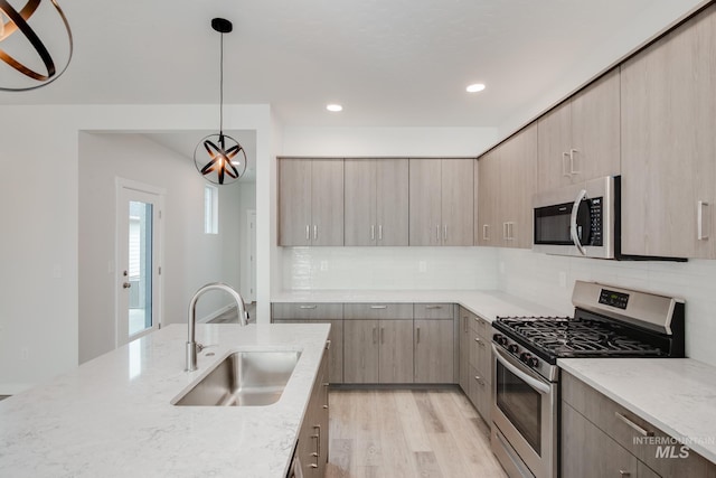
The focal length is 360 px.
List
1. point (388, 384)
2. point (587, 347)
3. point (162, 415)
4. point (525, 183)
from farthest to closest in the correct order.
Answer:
point (388, 384), point (525, 183), point (587, 347), point (162, 415)

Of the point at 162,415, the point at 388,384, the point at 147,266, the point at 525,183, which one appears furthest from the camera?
the point at 147,266

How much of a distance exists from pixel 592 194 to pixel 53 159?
4461mm

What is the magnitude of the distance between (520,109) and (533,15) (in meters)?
1.55

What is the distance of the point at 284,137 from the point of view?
403 centimetres

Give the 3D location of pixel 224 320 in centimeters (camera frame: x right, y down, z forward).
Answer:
(-244, 149, 652)

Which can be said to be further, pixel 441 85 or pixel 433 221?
pixel 433 221

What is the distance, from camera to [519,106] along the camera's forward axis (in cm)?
343

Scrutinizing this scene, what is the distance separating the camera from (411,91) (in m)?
3.05

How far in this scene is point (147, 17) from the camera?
205 centimetres

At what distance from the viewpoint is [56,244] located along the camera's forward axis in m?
3.44

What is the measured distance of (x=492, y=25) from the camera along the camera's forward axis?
2.11 metres

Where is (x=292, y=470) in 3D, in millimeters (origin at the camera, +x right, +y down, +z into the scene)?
(-189, 670, 1032)

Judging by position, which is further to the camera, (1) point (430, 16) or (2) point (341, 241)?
(2) point (341, 241)

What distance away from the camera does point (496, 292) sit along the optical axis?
153 inches

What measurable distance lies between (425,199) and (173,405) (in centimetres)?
303

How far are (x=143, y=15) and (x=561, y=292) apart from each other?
133 inches

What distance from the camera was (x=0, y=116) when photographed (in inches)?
133

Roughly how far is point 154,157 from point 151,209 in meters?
0.72

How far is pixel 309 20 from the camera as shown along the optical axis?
207 centimetres

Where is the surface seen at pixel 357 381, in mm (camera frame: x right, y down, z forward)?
(-5, 1371, 3443)

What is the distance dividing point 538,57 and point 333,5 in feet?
4.92

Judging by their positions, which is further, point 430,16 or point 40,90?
point 40,90
